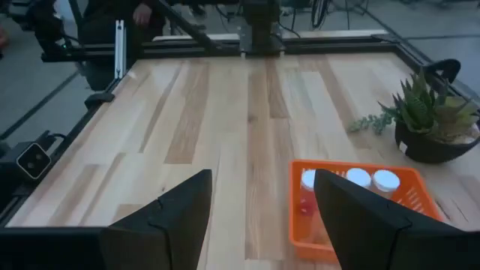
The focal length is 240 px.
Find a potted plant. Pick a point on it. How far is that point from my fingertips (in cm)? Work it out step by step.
Where the fingertips would meet: pixel (264, 177), depth ≈ 10.9 cm
Potted plant: pixel (437, 134), depth ≈ 31.9 cm
Forward = object depth - fingertip depth = 31.9 - 10.9 = 21.0 cm
Right of the fingertips ≈ 25.1 cm
Down from the fingertips ≈ -2.1 cm
Total distance = √(forward² + right² + down²) = √(21.0² + 25.1² + (-2.1)²) = 32.8 cm
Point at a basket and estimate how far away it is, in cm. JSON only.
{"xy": [410, 195], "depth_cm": 28.6}
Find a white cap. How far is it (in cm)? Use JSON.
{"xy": [385, 178], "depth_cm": 27.4}
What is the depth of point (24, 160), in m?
0.35
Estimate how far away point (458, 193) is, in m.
0.33
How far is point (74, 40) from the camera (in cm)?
70.9
